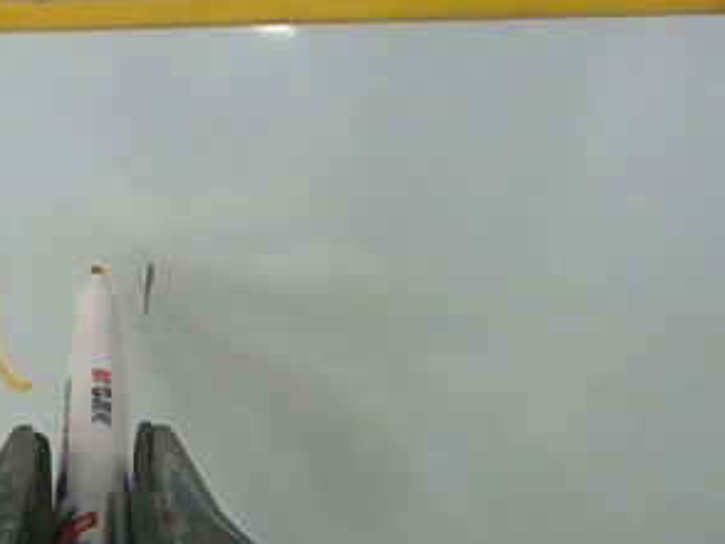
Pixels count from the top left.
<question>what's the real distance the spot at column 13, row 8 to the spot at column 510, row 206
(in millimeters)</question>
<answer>97</answer>
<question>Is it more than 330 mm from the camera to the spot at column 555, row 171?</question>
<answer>nope</answer>
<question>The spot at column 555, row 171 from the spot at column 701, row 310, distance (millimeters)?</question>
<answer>32</answer>
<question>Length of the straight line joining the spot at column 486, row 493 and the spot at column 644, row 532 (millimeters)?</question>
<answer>27</answer>
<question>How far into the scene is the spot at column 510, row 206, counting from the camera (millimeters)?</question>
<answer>187</answer>
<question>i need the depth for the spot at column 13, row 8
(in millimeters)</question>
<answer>194</answer>
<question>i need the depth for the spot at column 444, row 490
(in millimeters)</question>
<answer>207</answer>
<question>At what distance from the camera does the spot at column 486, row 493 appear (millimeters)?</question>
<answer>205</answer>
